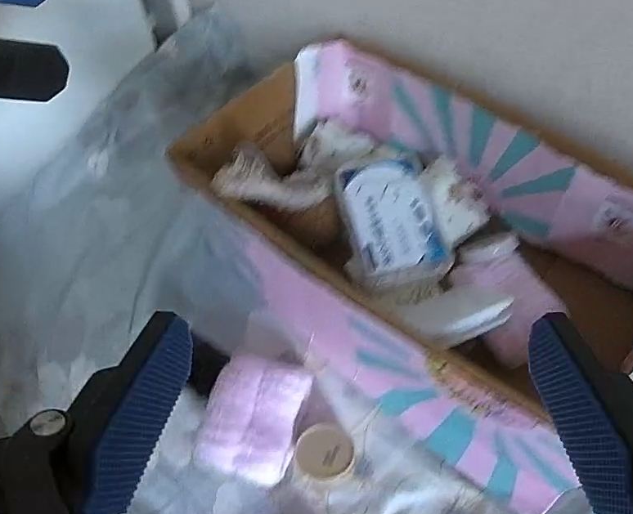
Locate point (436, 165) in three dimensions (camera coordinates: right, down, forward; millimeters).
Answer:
(86, -65, 350)

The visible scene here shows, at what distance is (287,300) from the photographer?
12.03 inches

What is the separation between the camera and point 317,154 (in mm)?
371

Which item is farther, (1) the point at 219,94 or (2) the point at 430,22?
(1) the point at 219,94

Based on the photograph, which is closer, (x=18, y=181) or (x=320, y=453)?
(x=320, y=453)

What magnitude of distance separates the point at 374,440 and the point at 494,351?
0.301 feet

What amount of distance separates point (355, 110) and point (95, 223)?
246 millimetres

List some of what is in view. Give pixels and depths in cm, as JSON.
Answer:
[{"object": "round lid", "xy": [326, 453], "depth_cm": 26.8}]

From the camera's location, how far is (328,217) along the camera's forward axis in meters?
0.34

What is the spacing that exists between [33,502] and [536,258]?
1.162ft

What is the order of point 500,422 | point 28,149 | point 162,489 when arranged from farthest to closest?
point 28,149, point 162,489, point 500,422

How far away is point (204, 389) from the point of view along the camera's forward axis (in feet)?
0.99

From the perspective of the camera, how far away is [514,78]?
294mm

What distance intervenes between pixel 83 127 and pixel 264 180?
0.27m

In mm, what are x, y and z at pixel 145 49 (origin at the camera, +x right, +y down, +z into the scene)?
(-183, -211, 473)

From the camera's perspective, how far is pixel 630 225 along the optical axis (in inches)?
11.00

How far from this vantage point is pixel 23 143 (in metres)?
0.41

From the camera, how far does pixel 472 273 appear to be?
32.1cm
